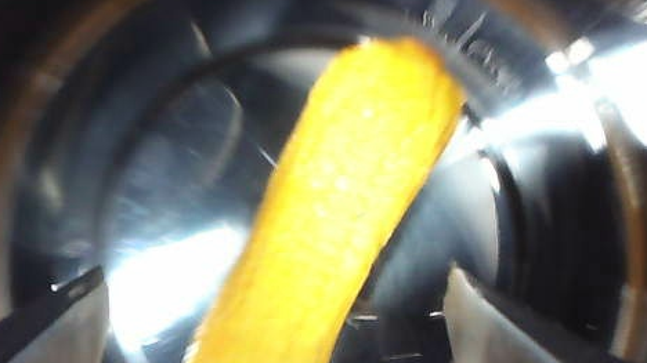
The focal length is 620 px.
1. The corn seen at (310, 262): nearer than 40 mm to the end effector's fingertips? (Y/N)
Y
